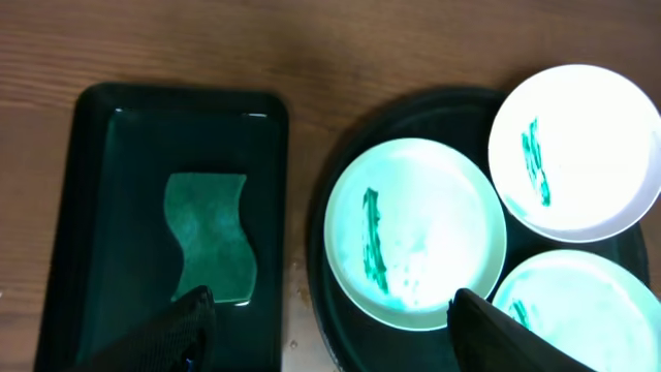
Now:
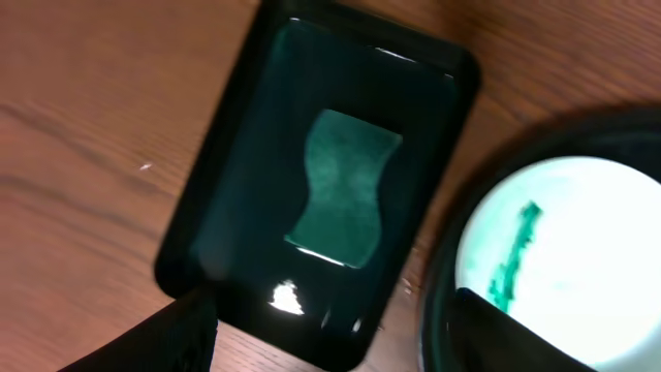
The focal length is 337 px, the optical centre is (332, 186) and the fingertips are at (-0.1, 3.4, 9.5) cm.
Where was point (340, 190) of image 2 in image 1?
[207, 237]
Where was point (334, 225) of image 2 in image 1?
[211, 270]
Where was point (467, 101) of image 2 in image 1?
[286, 130]
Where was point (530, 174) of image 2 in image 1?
[356, 168]
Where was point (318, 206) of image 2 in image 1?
[192, 259]
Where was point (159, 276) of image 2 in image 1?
out of view
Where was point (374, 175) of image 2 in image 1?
[233, 214]
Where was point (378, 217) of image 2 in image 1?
[249, 247]
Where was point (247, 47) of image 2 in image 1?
[74, 145]
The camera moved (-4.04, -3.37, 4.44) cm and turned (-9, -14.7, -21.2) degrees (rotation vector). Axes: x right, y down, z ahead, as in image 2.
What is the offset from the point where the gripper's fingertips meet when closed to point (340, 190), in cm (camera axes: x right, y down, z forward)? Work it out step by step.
In image 1: (207, 237)
Lens distortion: small
With the camera's turn undone = (207, 237) rotated by (9, 14.7, 21.2) degrees = (297, 153)
Parallax in x = 297 - 340 = -43 px
Pixels from centre = 297 - 332 = -35 px
Depth = (focal length * move right - pixels from centre * move ahead) / parallax = (337 * (-4.04) - (-35) * 4.44) / (-43) = (-1361.48 - (-155.4)) / (-43) = -1206.08 / (-43) = 28.0 cm
Right of the camera = (x - centre x) * depth / focal length = (340 - 332) * 28.0 / 337 = 0.7 cm
Down from the camera = (y - centre y) * depth / focal length = (190 - 186) * 28.0 / 337 = 0.3 cm
Offset = (right, down, depth) - fingertips = (0.7, 0.3, 28.0) - (-0.1, 3.4, 9.5) = (0.8, -3.1, 18.5) cm
Is that point where the fingertips would close? no
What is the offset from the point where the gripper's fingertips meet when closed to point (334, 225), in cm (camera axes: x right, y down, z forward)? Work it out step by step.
In image 1: (211, 270)
Lens distortion: small
With the camera's turn undone = (211, 270) rotated by (9, 14.7, 21.2) degrees = (291, 183)
Parallax in x = 291 - 334 = -43 px
Pixels from centre = 291 - 332 = -41 px
Depth = (focal length * move right - pixels from centre * move ahead) / parallax = (337 * (-4.04) - (-41) * 4.44) / (-43) = (-1361.48 - (-182.04)) / (-43) = -1179.44 / (-43) = 27.4 cm
Right of the camera = (x - centre x) * depth / focal length = (334 - 332) * 27.4 / 337 = 0.2 cm
Down from the camera = (y - centre y) * depth / focal length = (225 - 186) * 27.4 / 337 = 3.2 cm
Offset = (right, down, depth) - fingertips = (0.2, 3.2, 27.4) - (-0.1, 3.4, 9.5) = (0.3, -0.2, 17.9) cm
Is that point where the fingertips would close? no
